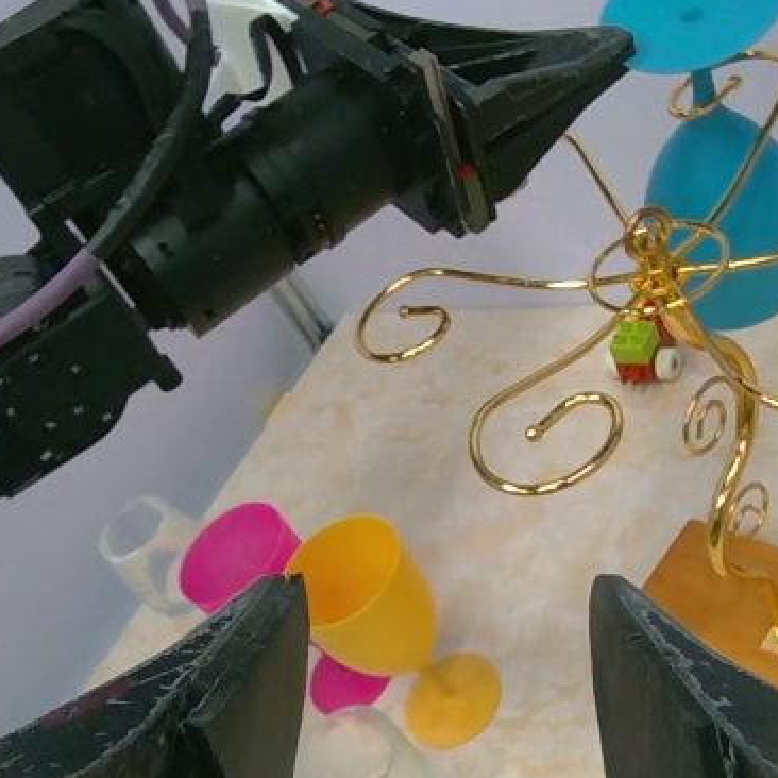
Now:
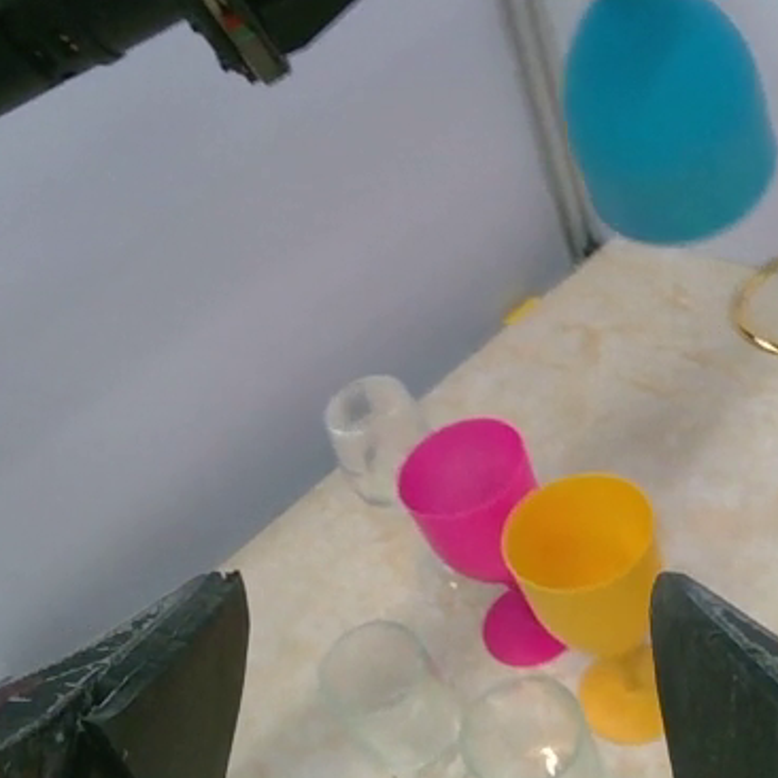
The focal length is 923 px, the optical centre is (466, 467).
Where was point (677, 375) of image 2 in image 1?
[421, 419]
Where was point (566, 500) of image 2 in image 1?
[323, 548]
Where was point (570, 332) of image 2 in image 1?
[323, 412]
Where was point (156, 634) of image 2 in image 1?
on the gripper
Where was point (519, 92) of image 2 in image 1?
hidden
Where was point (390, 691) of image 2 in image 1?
out of view
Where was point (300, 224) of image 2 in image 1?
hidden
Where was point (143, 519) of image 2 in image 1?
out of view
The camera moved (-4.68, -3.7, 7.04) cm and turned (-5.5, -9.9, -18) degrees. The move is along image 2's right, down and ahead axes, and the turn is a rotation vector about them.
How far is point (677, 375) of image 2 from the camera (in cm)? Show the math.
In image 1: (421, 419)
Lens distortion: small
With the camera's turn undone = (421, 419) rotated by (5.5, 9.9, 18) degrees = (610, 343)
Disparity in x = 610 - 677 = -67 px
Pixels from centre = 610 - 466 = 144 px
Depth = (focal length × move right - pixels from centre × move ahead) / disparity = (923 × (-4.68) - 144 × 7.04) / (-67) = (-4319.64 - 1013.76) / (-67) = -5333.4 / (-67) = 79.6 cm
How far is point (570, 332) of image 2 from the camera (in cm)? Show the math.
In image 1: (323, 412)
Lens distortion: small
With the camera's turn undone = (323, 412) rotated by (5.5, 9.9, 18) degrees = (518, 308)
Disparity in x = 518 - 570 = -52 px
Pixels from centre = 518 - 466 = 52 px
Depth = (focal length × move right - pixels from centre × move ahead) / disparity = (923 × (-4.68) - 52 × 7.04) / (-52) = (-4319.64 - 366.08) / (-52) = -4685.72 / (-52) = 90.1 cm
